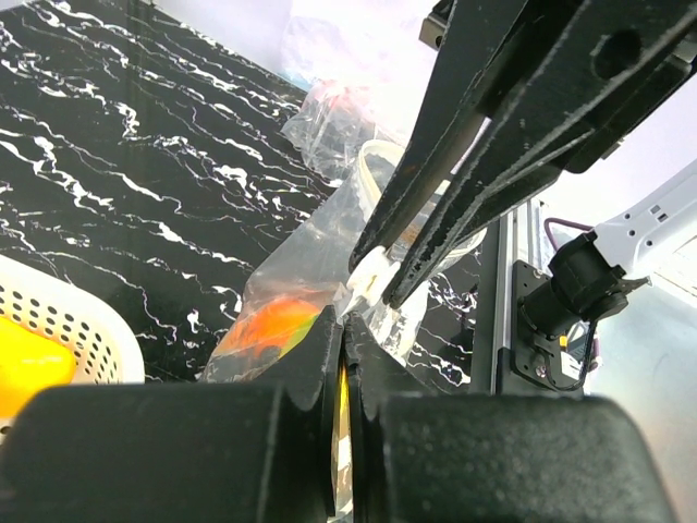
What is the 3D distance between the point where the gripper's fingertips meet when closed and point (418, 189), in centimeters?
5.7

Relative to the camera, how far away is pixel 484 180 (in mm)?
105

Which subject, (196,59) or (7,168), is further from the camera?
(196,59)

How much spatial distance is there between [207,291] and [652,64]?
379mm

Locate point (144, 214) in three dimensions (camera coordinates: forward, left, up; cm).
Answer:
(43.1, 21.0, 5.2)

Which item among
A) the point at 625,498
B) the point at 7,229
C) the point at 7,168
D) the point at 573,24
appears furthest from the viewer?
the point at 7,168

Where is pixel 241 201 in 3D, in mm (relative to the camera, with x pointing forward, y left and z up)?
(495, 127, 75)

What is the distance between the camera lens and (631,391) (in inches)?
22.20

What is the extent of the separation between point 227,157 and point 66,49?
246 millimetres

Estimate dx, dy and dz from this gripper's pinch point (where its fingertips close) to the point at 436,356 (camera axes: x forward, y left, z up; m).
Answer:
(0.323, -0.097, -0.082)

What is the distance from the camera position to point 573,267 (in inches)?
18.93

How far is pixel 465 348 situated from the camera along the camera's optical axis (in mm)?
498

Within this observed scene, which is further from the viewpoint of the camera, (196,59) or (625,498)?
(196,59)

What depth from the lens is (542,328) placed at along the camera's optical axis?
541 mm

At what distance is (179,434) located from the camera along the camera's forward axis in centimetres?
3.3

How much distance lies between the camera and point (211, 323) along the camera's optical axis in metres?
0.390

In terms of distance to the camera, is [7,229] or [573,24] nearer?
[573,24]

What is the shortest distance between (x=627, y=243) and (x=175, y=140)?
20.43 inches

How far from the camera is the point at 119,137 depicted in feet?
1.566

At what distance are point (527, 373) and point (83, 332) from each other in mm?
452

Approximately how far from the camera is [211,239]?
446mm

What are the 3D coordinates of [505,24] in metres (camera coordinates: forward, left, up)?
(0.092, -0.034, 0.053)

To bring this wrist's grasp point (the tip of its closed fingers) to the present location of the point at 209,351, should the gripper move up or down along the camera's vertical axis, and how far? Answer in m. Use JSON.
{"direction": "down", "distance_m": 0.056}

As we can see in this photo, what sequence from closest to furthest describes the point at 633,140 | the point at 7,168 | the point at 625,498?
the point at 625,498
the point at 7,168
the point at 633,140

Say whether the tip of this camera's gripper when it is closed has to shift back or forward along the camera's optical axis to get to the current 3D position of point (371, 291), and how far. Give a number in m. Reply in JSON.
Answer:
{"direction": "back", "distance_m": 0.024}

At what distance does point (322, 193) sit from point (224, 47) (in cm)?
33.1

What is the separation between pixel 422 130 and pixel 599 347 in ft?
2.007
